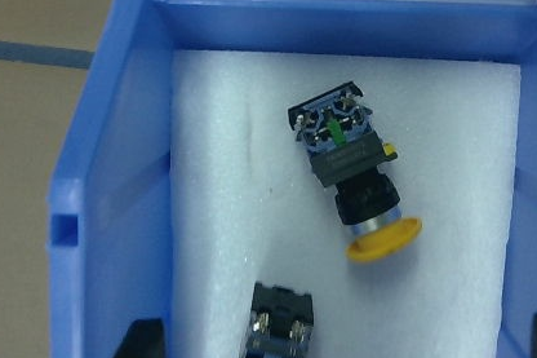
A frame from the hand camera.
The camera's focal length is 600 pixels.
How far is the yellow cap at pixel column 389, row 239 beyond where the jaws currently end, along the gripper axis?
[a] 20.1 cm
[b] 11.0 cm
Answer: [b] 11.0 cm
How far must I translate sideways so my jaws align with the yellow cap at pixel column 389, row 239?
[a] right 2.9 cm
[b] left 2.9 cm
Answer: [a] right 2.9 cm
